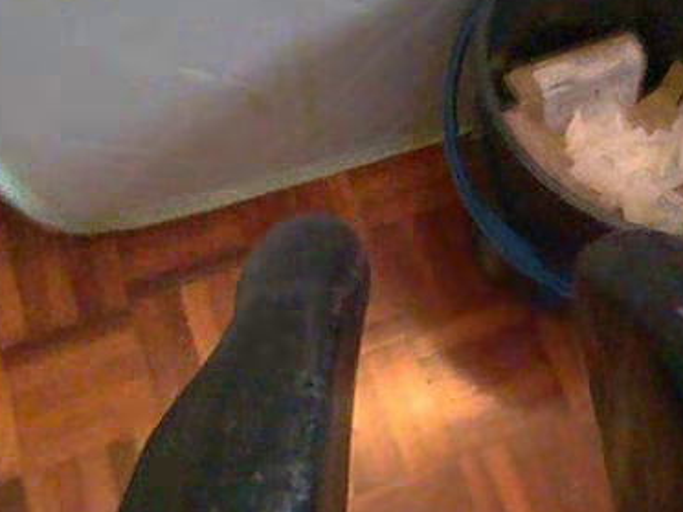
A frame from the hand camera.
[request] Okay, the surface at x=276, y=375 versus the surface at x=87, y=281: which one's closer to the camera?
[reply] The surface at x=276, y=375
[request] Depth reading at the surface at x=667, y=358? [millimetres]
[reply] About 70 millimetres
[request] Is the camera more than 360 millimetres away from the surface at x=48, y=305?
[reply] Yes
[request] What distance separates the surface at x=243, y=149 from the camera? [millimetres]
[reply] About 708 millimetres
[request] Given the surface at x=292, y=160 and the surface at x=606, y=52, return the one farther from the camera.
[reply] The surface at x=292, y=160
